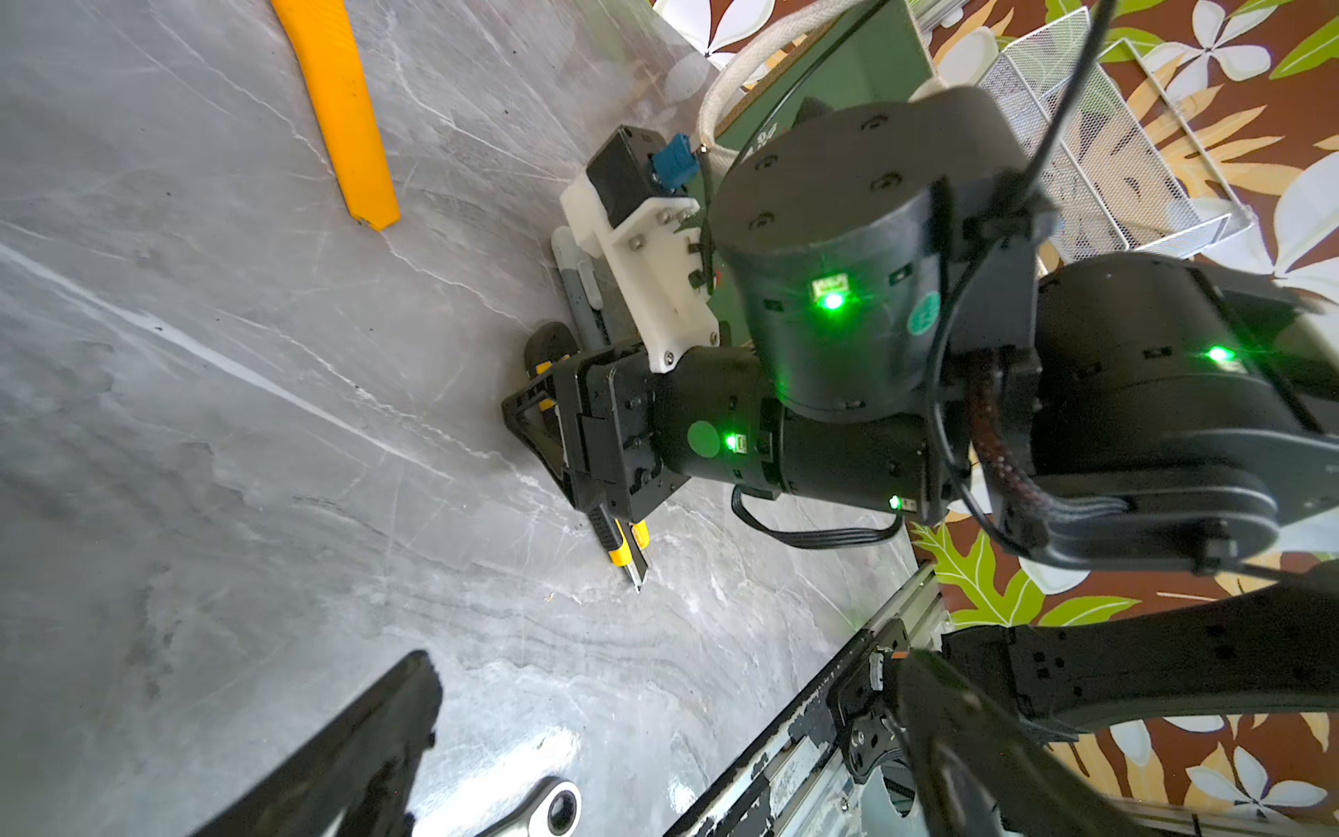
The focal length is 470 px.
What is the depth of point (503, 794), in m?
0.206
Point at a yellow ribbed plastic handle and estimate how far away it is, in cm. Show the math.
Location: (341, 106)
Edge pixels: (316, 119), (369, 99)
Size in pixels = sqrt((369 - 316)^2 + (119 - 99)^2) = 57 px
True size ≈ 2.7 cm
Distance from the camera = focal length * true size / size in pixels = 470 * 2.7 / 57 = 22.3 cm
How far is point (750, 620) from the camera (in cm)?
36.7
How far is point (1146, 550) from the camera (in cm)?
12.1
